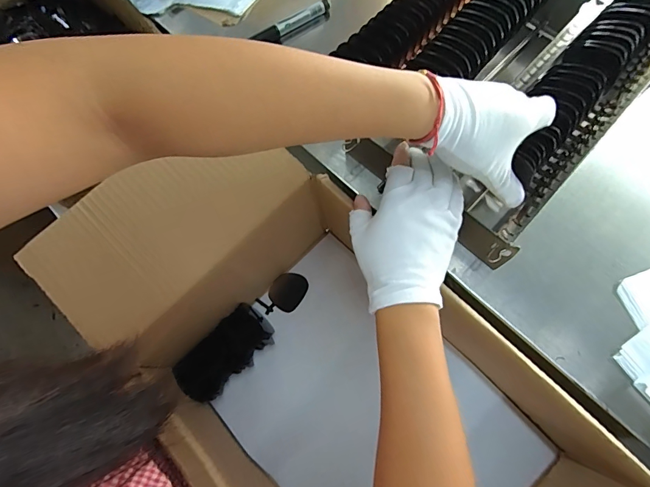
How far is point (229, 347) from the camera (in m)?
0.466
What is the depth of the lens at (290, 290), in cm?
52.1
